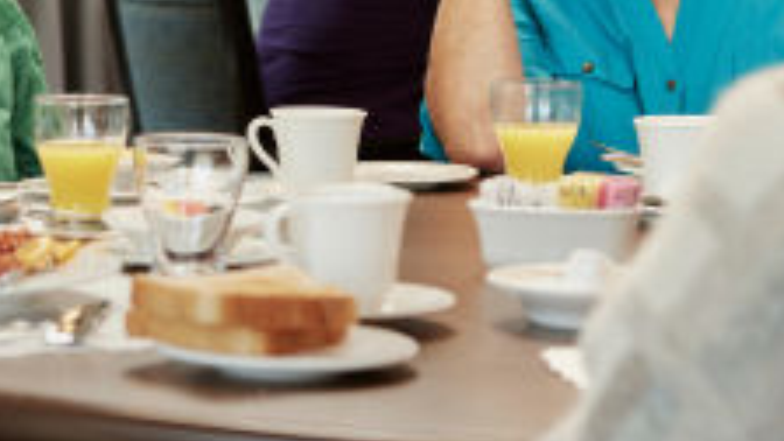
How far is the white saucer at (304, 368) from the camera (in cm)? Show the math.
Endpoints: (168, 362), (411, 339)
Physical size ~ 15.3 cm
Size in the image = sqrt((411 - 168)**2 + (362 - 339)**2) = 244 px
Focal length ~ 1900 px
Distance = focal length * physical size / size in the image = 1900 * 15.3 / 244 = 119.1 cm
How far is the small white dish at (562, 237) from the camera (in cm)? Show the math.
Endpoints: (475, 230), (633, 240)
Physical size ~ 12.6 cm
Size in the image = sqrt((633 - 475)**2 + (240 - 230)**2) = 158 px
Distance = focal length * physical size / size in the image = 1900 * 12.6 / 158 = 151.5 cm
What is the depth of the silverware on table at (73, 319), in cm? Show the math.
Endpoints: (47, 344), (110, 302)
Physical size ~ 5.4 cm
Size in the image = sqrt((110 - 47)**2 + (344 - 302)**2) = 76 px
Distance = focal length * physical size / size in the image = 1900 * 5.4 / 76 = 135.0 cm
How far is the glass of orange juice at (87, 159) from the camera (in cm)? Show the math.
Endpoints: (81, 93), (81, 225)
Physical size ~ 12.3 cm
Size in the image = 225 - 93 = 132 px
Distance = focal length * physical size / size in the image = 1900 * 12.3 / 132 = 177.0 cm
